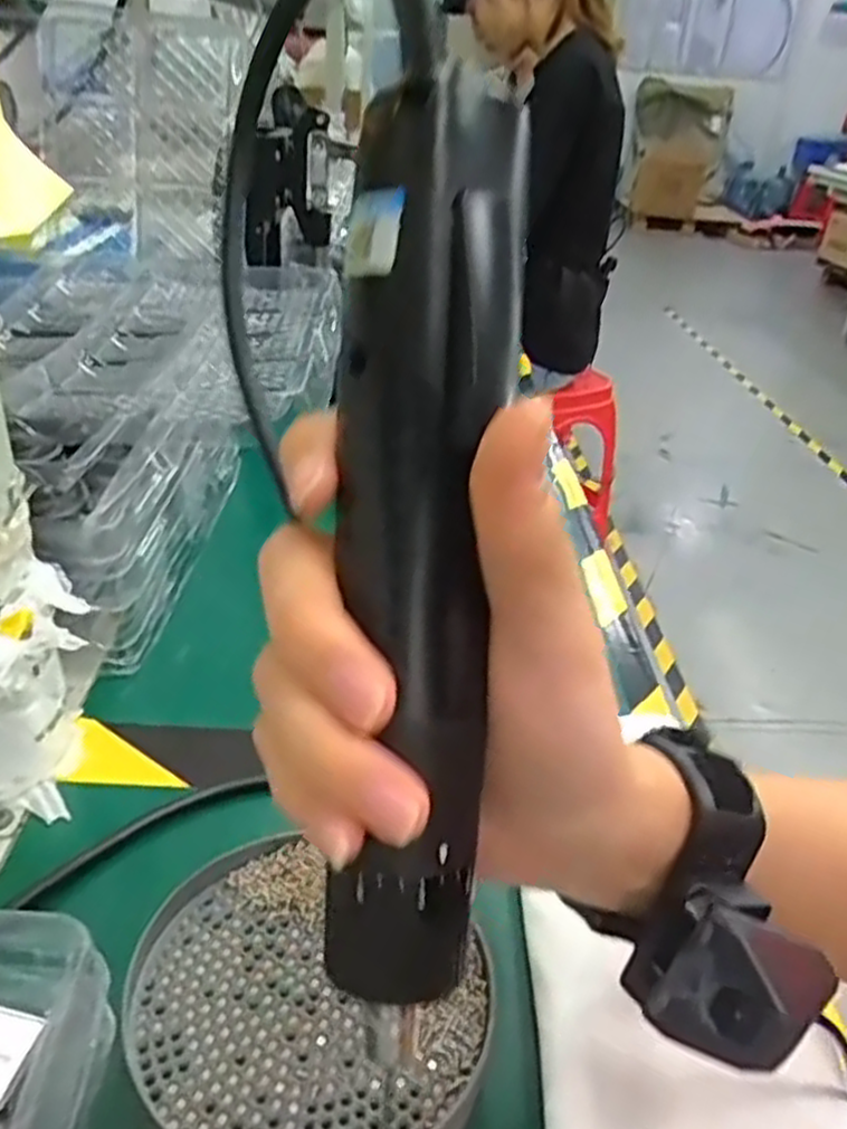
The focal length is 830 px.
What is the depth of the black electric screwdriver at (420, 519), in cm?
17.9
